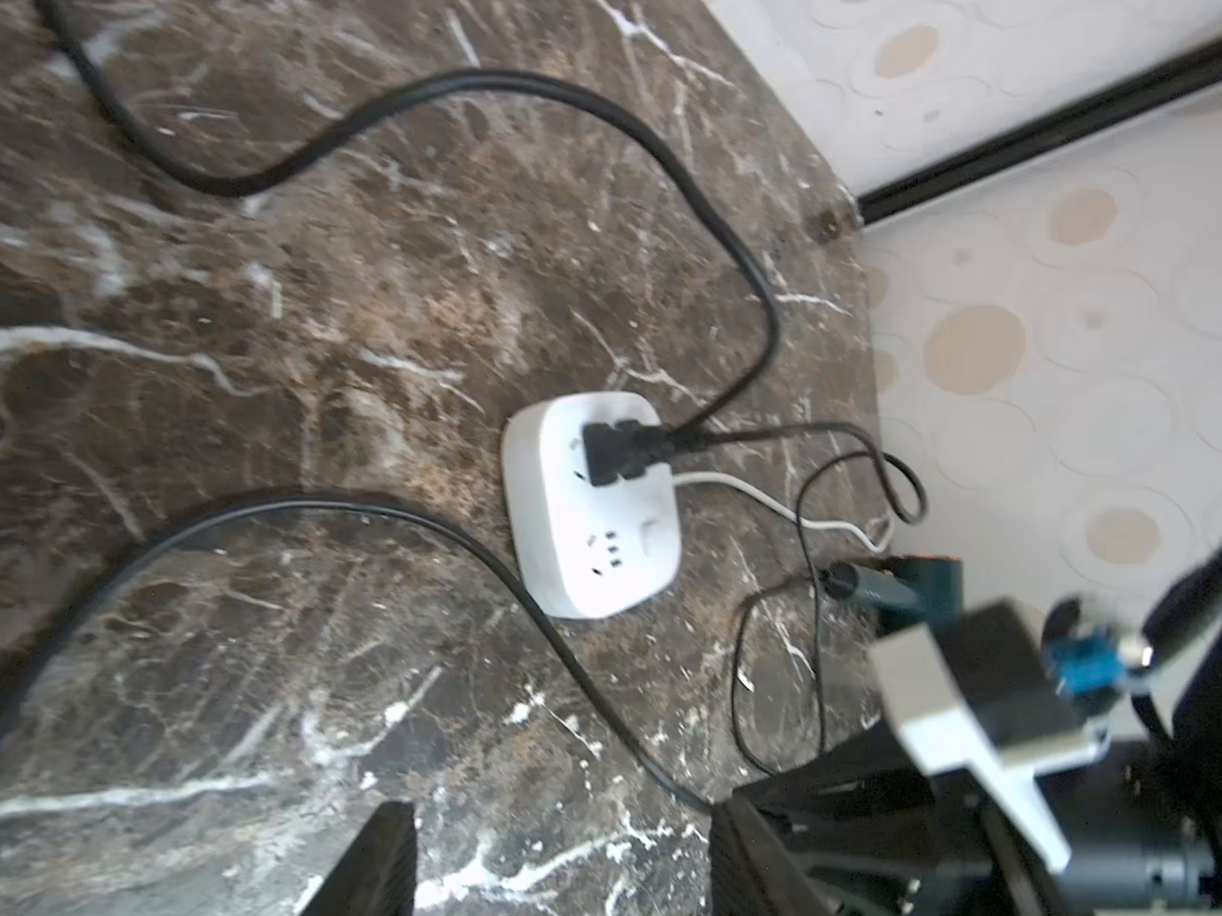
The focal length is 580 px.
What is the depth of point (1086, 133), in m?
0.64
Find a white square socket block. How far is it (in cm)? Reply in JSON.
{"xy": [597, 540], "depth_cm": 26.4}
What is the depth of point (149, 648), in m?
0.16
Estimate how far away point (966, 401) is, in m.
0.71
